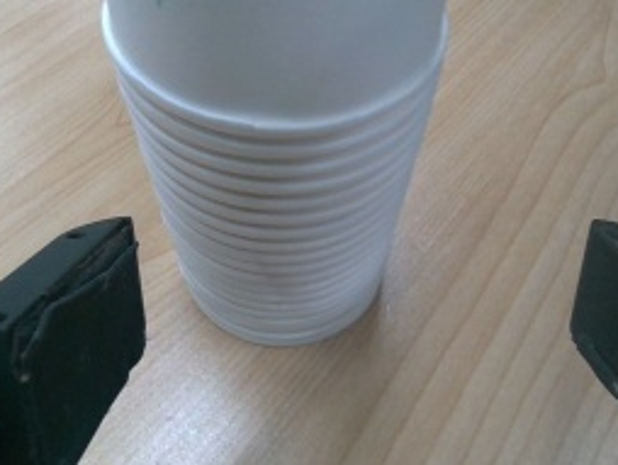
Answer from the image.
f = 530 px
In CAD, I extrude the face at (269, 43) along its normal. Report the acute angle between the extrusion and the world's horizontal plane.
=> approximately 8 deg
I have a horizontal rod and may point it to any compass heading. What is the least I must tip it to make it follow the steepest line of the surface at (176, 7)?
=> approximately 82 deg
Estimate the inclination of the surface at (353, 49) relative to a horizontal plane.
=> approximately 83 deg
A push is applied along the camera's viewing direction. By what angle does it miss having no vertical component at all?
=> approximately 55 deg
